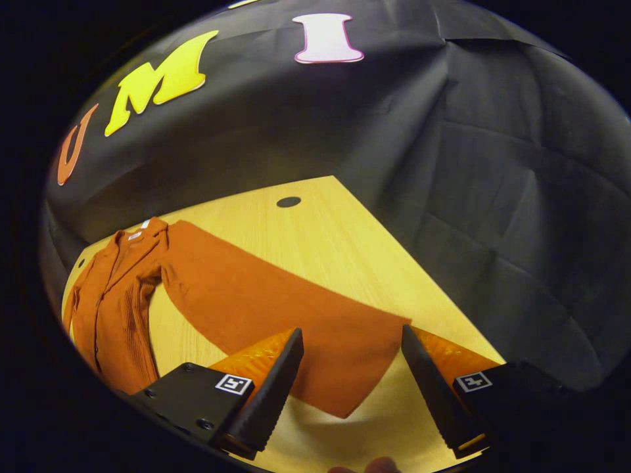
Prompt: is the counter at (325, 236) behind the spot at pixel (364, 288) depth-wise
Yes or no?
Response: Yes.

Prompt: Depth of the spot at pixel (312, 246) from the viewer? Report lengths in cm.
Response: 29.8 cm.

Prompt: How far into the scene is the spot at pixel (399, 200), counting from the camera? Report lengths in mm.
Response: 641 mm.

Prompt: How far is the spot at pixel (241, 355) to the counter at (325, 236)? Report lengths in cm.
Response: 23.7 cm.

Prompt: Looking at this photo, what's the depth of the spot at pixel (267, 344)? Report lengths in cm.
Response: 11.9 cm.

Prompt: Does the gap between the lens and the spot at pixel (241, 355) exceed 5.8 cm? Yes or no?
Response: Yes.

